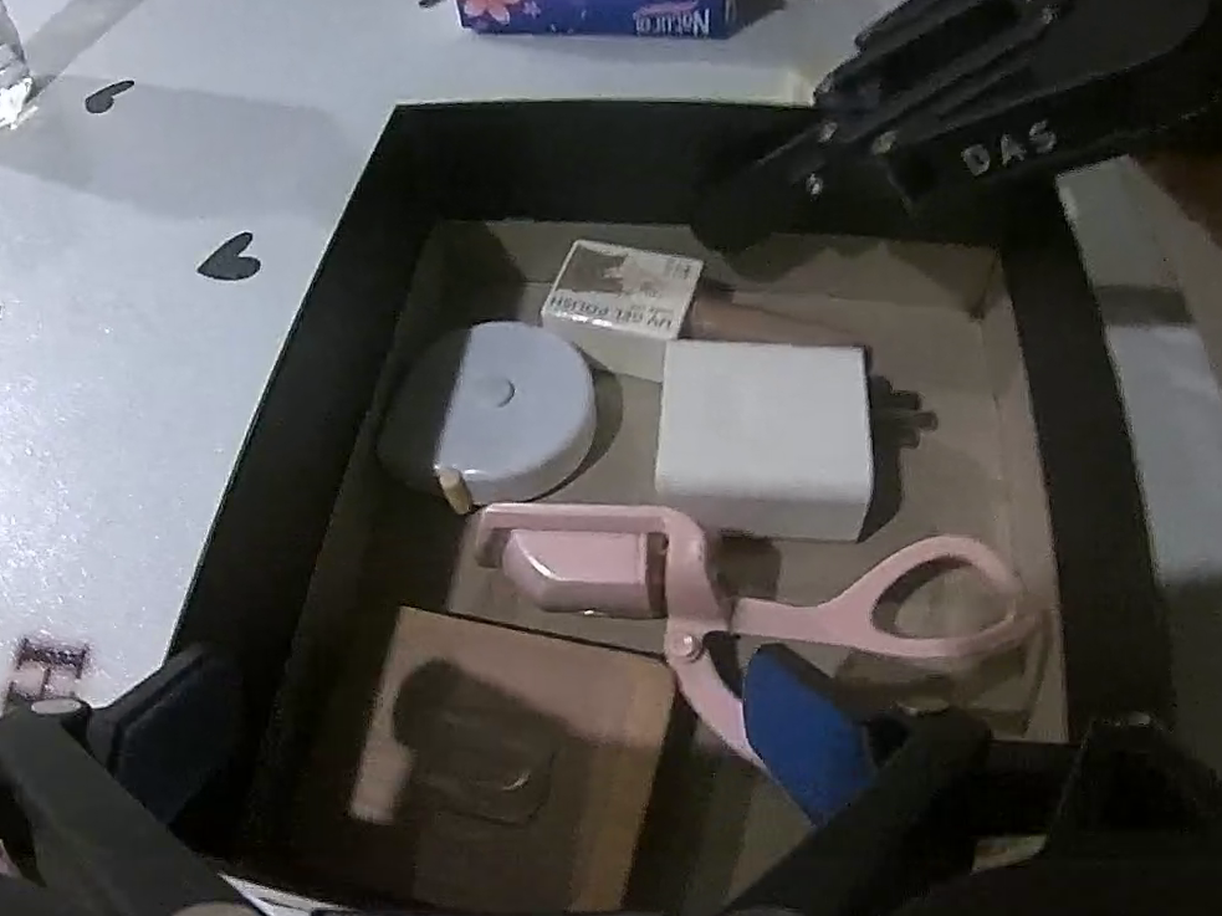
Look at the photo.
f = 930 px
Prompt: Would a 2cm slot accommodate the small box at column 619, row 306 widthwise?
Options: Yes | No
Response: No

